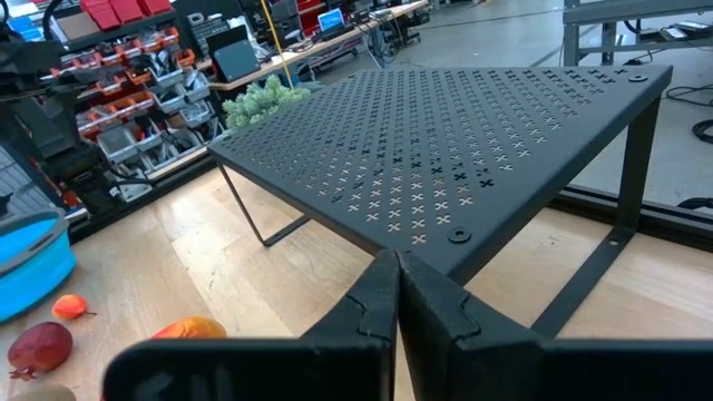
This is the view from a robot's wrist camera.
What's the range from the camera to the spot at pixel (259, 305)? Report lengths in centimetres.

35.3 cm.

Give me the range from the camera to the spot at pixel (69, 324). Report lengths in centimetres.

42.0 cm.

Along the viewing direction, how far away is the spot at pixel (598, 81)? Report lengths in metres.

0.225 m.

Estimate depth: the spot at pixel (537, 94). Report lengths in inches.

9.4 in.

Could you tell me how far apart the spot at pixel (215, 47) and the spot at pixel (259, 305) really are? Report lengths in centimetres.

215.0 cm.

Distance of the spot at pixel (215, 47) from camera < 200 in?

Yes.

